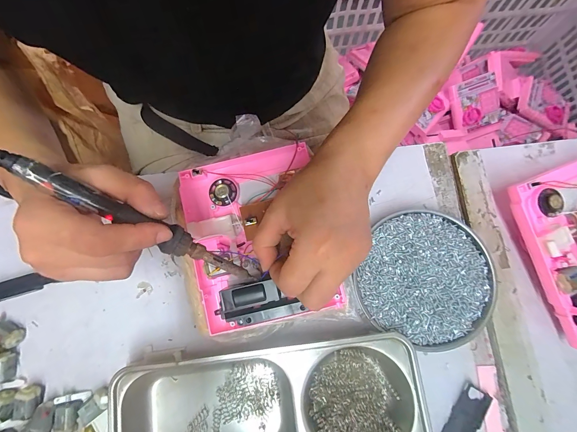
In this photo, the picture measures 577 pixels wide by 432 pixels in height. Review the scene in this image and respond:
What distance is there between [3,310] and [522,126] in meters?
1.18

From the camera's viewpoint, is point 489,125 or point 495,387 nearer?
point 495,387

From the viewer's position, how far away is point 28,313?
29.5 cm

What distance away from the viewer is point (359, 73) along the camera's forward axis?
89.0 centimetres

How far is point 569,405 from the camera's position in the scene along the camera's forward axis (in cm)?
27.3

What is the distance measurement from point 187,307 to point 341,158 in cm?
22.5

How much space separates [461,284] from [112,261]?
0.31 meters

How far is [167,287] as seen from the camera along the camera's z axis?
302mm

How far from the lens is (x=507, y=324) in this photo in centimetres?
28.8

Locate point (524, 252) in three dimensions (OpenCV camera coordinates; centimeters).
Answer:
(24.4, 3.8, 29.6)

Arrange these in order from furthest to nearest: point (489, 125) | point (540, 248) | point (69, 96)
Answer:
point (489, 125) > point (69, 96) > point (540, 248)

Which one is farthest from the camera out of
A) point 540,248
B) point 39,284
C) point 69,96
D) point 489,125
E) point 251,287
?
point 489,125

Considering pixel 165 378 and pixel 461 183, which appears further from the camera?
pixel 461 183

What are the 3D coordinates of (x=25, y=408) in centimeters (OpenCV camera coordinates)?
(-25.8, 18.9, 26.3)

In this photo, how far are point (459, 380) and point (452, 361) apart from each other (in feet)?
0.06

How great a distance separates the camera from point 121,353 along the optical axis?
0.29 meters

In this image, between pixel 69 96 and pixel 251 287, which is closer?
pixel 251 287

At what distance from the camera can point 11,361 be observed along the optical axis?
0.918 feet

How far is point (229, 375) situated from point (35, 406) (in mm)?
196

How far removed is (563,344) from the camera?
0.920 feet

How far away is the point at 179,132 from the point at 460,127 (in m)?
0.78

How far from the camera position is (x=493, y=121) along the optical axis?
31.76 inches

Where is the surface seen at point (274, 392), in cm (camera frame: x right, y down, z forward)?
(-1.4, 17.9, 27.9)
